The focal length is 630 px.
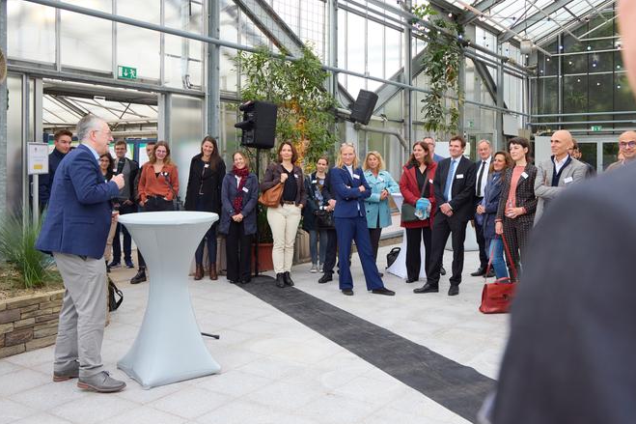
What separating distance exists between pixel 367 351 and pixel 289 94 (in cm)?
520

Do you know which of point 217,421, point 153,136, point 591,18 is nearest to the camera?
point 217,421

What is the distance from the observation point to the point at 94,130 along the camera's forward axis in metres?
3.73

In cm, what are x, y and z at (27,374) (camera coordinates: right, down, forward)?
(-185, 103, 407)

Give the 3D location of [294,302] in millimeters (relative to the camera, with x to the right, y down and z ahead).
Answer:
(-223, 874, 6140)

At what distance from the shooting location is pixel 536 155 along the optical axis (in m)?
18.6

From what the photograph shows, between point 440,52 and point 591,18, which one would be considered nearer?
point 440,52

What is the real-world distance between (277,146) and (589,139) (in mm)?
15721

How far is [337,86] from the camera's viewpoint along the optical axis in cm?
1132

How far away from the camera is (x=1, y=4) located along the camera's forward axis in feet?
20.8

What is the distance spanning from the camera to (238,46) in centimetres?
875

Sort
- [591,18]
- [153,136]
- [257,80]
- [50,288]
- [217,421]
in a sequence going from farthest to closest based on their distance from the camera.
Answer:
[591,18] → [153,136] → [257,80] → [50,288] → [217,421]

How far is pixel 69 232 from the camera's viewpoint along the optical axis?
357cm

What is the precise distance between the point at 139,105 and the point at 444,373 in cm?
840

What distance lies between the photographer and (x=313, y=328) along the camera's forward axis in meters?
5.19

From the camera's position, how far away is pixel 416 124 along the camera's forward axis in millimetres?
14297

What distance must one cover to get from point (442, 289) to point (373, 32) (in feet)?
24.5

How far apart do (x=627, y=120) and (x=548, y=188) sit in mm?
17375

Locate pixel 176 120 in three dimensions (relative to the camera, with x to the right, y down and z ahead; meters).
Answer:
(-1.95, -1.26, 8.70)

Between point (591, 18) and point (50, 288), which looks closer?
point (50, 288)

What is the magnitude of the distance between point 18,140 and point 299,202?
3101 millimetres

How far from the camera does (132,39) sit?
26.4 feet

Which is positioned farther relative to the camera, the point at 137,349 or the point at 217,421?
the point at 137,349
